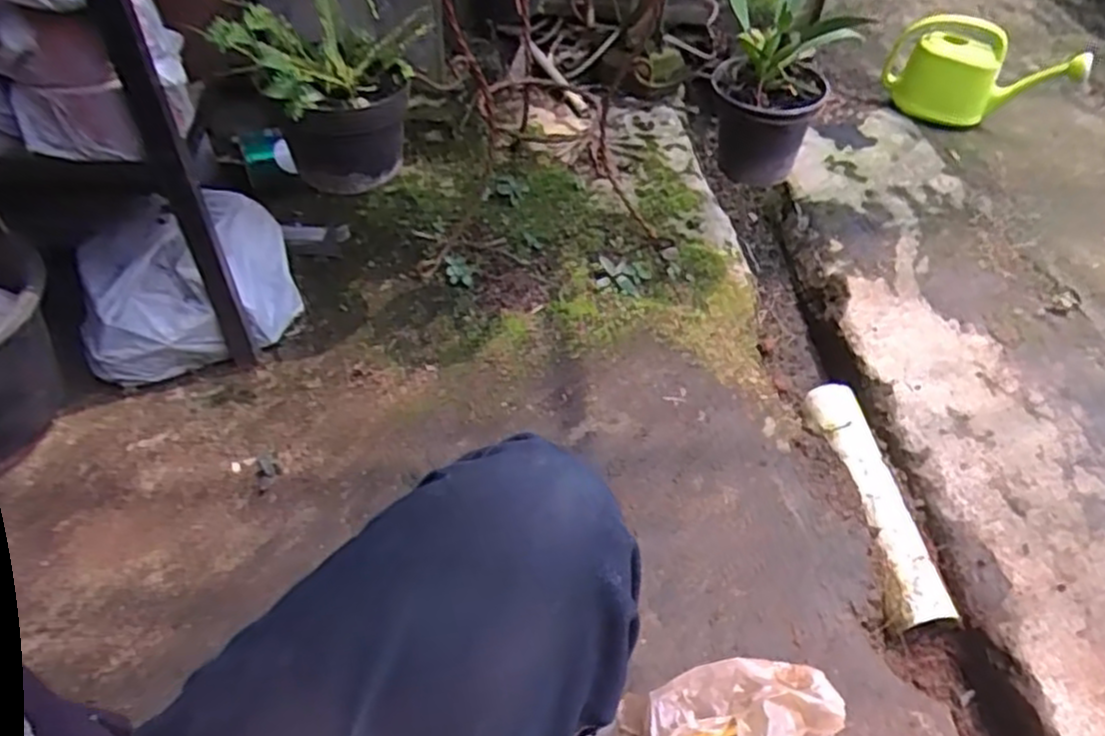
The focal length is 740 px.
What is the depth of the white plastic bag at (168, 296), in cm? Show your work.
Endpoints: (80, 331), (291, 269)
Actual size ≈ 28.5 cm
Apparent size = √((291 - 80)² + (331 - 269)²) = 220 px
Distance = focal length × actual size / apparent size = 740 × 28.5 / 220 = 95.9 cm
